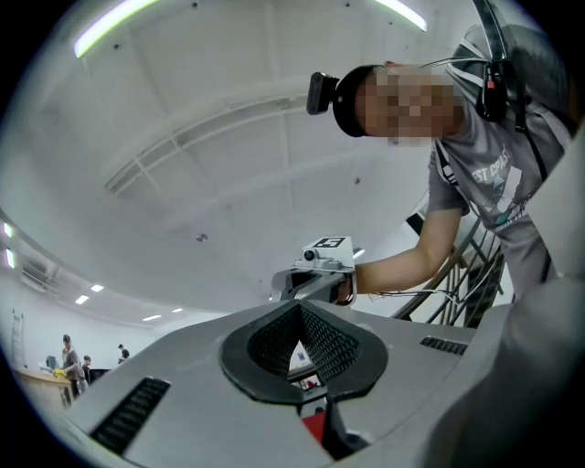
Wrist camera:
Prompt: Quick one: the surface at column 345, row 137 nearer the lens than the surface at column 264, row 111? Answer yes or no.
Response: No.

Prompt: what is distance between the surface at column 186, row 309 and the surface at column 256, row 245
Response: Around 8.2 feet.

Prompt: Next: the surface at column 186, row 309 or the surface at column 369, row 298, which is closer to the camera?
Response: The surface at column 186, row 309.

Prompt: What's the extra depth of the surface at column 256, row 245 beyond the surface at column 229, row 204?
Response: Around 4.3 feet.

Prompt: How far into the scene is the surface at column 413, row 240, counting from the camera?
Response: Around 13.7 feet.

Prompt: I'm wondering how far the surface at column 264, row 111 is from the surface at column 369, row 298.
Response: Around 32.4 feet.

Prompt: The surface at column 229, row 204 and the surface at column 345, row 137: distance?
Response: Around 9.5 feet.

